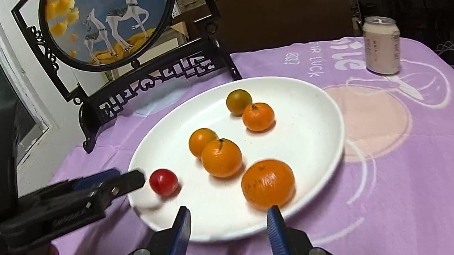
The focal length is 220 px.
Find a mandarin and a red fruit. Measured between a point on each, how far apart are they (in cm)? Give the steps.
Mandarin: at (269, 181), depth ≈ 17.2 cm
Red fruit: at (164, 183), depth ≈ 22.8 cm
Offset in the image plane ≈ 10.1 cm
Depth offset = 22.8 − 17.2 = 5.6 cm
Total distance = √(offset in the image plane² + depth offset²) = √(10.1² + 5.6²) = 11.5 cm
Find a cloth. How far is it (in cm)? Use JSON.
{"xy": [409, 165], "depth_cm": 16.6}
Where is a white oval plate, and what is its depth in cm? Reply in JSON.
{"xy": [307, 136], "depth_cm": 24.0}
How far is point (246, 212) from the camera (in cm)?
19.5
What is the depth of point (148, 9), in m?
0.347
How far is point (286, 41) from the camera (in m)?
0.945
